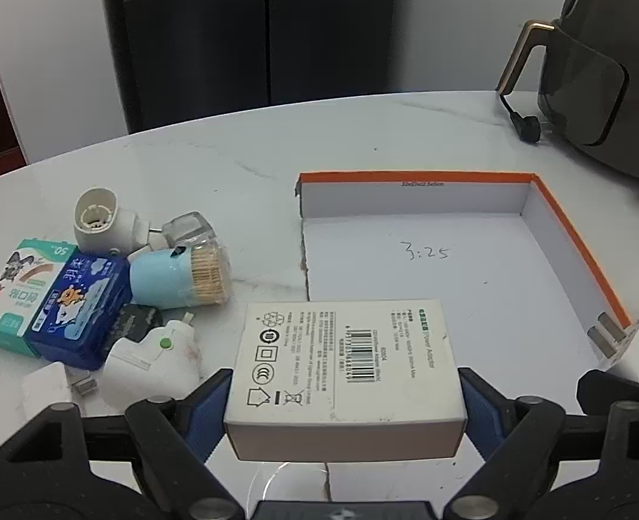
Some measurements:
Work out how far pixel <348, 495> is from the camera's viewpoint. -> ~9.1 inches
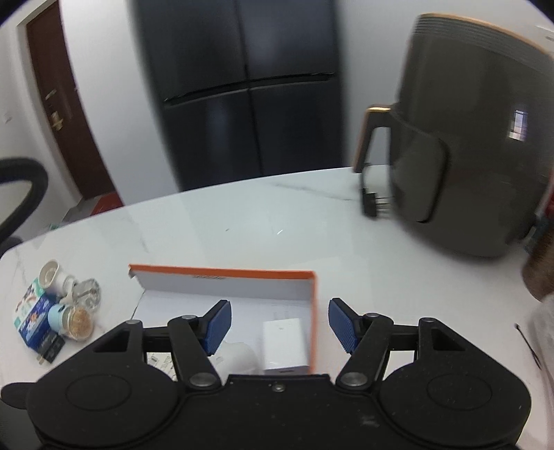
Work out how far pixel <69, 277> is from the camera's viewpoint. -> ~11.9 inches
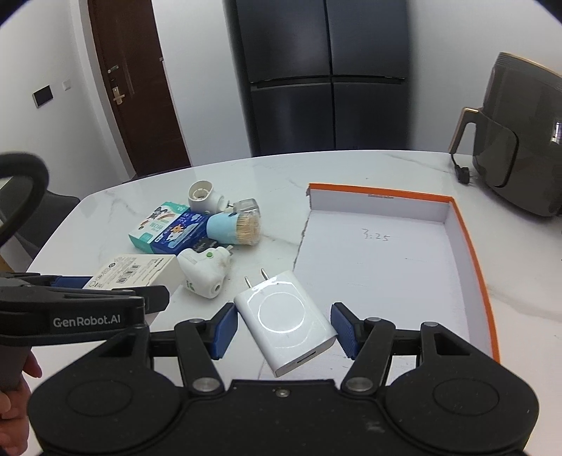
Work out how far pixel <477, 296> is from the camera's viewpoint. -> ~8.9 inches
